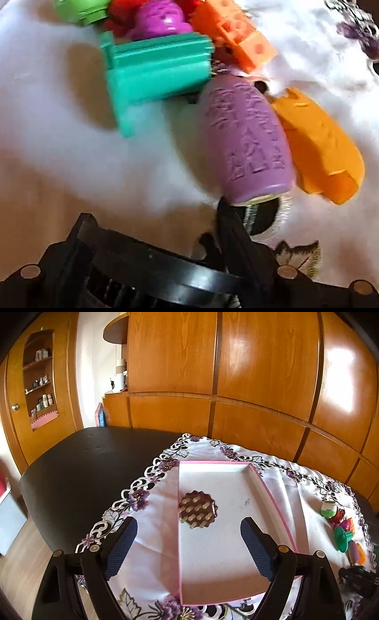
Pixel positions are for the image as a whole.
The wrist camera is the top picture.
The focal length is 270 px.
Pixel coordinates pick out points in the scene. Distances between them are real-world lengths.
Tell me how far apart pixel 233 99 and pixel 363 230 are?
106 millimetres

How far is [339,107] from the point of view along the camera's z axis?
175 mm

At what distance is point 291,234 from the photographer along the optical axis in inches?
5.02

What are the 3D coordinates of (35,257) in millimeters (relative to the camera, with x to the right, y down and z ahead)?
(-73, 51, 110)

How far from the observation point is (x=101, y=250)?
8.1cm

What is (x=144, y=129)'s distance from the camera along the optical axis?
152 mm

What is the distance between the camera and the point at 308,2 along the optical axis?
0.249m

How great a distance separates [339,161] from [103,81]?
149 mm

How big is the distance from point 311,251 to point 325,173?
0.039 m

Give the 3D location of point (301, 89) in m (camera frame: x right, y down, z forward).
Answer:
(0.081, -0.045, 0.180)

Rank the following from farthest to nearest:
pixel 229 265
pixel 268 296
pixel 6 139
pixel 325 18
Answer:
pixel 325 18 → pixel 6 139 → pixel 229 265 → pixel 268 296

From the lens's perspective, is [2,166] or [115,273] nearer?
[115,273]

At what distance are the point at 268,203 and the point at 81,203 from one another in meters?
0.095

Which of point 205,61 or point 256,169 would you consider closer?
point 256,169

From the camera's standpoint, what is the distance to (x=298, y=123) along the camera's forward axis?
0.135m

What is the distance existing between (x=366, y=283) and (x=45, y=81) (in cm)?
20.8

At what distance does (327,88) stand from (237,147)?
0.113 m

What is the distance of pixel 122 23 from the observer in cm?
18.3

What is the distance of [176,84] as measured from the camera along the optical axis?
145 mm

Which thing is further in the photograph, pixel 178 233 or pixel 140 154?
pixel 140 154

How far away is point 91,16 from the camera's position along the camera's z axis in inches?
7.06

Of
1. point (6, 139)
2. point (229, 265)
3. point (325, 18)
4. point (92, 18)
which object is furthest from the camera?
point (325, 18)

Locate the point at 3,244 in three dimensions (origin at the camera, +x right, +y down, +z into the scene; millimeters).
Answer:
(-93, 47, 110)
